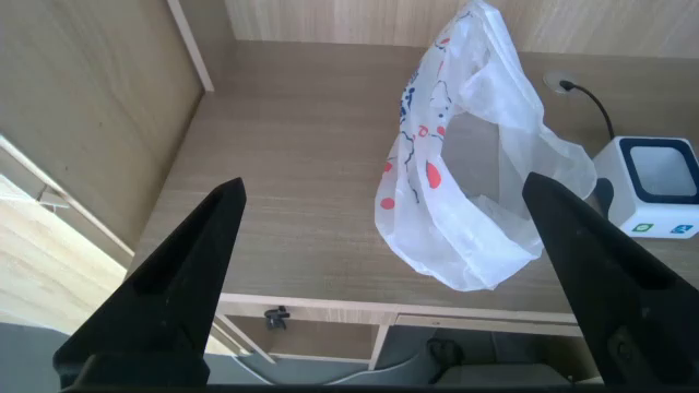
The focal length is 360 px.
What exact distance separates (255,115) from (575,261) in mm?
510

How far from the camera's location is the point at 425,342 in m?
1.033

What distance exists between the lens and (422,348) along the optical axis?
1022mm

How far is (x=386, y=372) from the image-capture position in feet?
3.247

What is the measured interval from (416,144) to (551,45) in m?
0.431

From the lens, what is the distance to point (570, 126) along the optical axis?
0.543 meters

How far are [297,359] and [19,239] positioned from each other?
755mm

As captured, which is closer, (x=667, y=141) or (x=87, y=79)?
(x=87, y=79)

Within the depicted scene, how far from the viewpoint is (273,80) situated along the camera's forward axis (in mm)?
588

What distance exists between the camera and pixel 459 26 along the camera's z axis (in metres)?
0.422

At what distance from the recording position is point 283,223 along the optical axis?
439 mm

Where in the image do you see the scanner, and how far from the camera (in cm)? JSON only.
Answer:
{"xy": [656, 181], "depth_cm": 41.5}

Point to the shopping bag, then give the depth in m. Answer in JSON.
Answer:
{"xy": [471, 186], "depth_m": 0.476}

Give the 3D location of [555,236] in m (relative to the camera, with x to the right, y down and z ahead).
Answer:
(0.062, 0.010, 0.107)

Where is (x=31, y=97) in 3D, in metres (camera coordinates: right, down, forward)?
(-0.264, -0.089, 0.301)

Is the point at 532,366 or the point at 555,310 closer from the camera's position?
the point at 555,310

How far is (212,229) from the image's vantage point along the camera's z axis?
0.101 metres

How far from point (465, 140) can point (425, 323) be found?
0.875 ft

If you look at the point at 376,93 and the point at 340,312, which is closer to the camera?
the point at 340,312
